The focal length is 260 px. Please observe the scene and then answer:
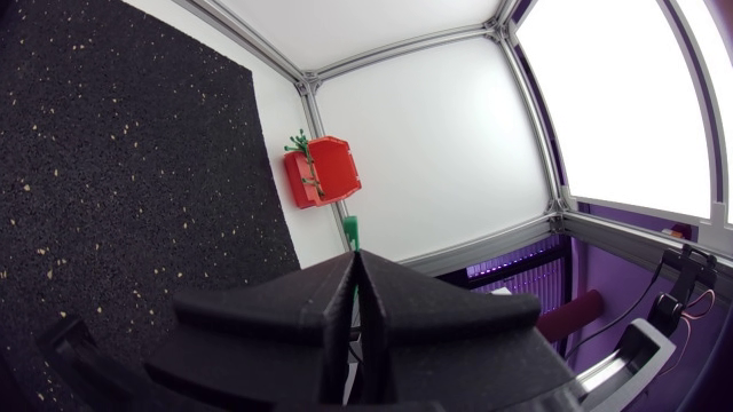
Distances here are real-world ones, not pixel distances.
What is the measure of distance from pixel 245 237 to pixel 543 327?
2553mm

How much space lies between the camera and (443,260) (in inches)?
31.04

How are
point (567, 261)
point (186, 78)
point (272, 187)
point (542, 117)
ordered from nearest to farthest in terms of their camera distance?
point (186, 78) < point (272, 187) < point (542, 117) < point (567, 261)

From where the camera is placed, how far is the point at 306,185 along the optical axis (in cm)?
55.0

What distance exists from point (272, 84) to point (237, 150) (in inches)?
13.07

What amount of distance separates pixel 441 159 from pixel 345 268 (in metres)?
0.80

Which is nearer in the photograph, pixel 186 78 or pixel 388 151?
pixel 186 78

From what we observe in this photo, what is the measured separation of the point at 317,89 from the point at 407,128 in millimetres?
348

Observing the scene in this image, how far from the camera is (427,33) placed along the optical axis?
0.77 meters

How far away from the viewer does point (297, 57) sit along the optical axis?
0.74 metres

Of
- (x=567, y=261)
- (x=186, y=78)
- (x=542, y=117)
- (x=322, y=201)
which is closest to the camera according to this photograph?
(x=186, y=78)

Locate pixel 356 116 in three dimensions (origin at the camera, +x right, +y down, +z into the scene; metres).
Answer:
(0.004, -0.240, 0.866)

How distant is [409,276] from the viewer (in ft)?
0.22

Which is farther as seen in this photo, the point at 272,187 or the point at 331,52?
the point at 331,52

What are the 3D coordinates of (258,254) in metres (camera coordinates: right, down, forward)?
(-0.153, 0.108, 0.380)

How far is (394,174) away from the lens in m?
0.85

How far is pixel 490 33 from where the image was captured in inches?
28.48

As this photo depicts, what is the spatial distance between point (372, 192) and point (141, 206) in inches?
28.59

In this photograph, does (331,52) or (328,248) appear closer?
(328,248)

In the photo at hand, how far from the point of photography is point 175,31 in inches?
10.90

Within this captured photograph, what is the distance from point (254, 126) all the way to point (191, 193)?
240mm

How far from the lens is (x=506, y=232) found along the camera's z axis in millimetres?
744

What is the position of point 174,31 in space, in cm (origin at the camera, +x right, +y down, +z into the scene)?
(-27.9, -23.9, 27.4)
